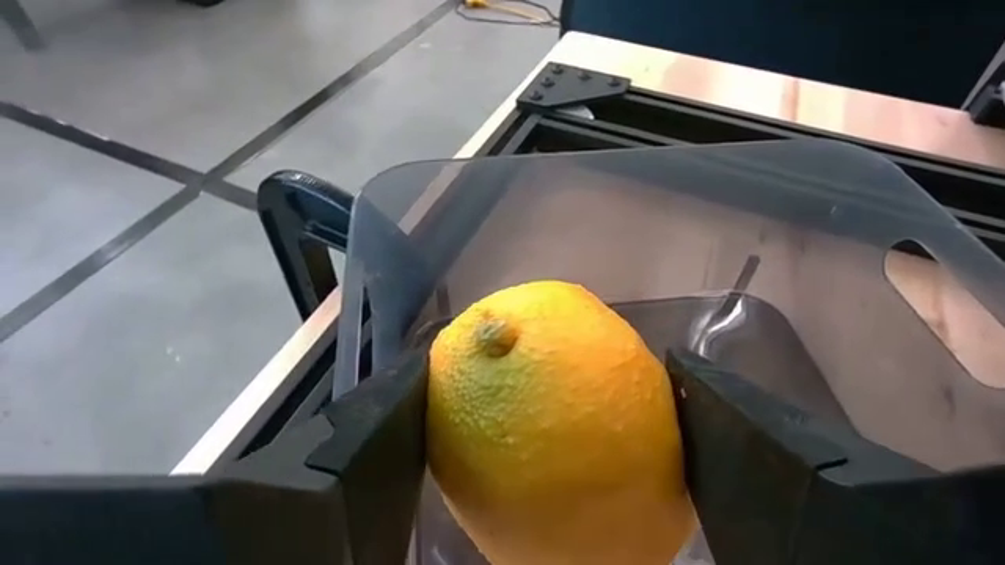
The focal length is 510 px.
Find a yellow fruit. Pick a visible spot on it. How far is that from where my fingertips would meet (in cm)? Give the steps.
Where the fingertips would meet: at (553, 375), depth ~ 11.0 cm
Yellow fruit: at (553, 433), depth ~ 8.2 cm
Forward = object depth - fingertip depth = 8.2 - 11.0 = -2.8 cm
Right of the fingertips ~ -0.2 cm
Down from the fingertips ~ 0.5 cm
Total distance = sqrt(forward**2 + right**2 + down**2) = sqrt((-2.8)**2 + (-0.2)**2 + 0.5**2) = 2.9 cm
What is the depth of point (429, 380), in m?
0.094
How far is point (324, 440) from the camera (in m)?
0.065
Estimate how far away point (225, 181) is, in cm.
170.4
